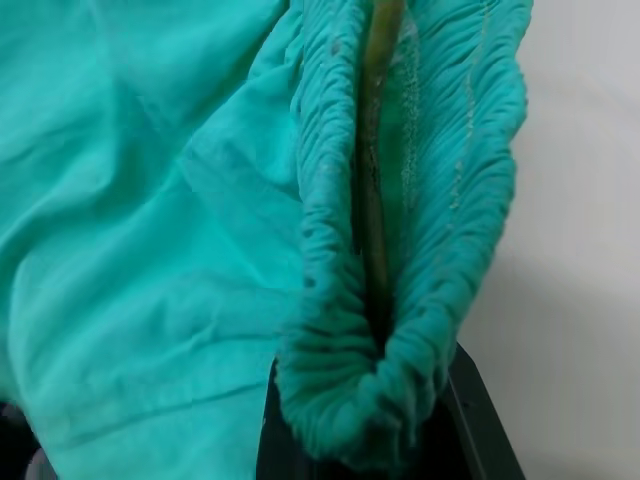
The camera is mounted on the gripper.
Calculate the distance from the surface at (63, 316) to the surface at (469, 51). 136 mm
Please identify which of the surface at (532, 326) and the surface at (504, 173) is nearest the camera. the surface at (504, 173)
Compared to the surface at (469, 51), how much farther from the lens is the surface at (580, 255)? 60 mm
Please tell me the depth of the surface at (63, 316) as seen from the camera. 125 mm
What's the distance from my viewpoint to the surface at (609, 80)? 152 mm
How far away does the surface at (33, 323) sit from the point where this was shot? 126 mm
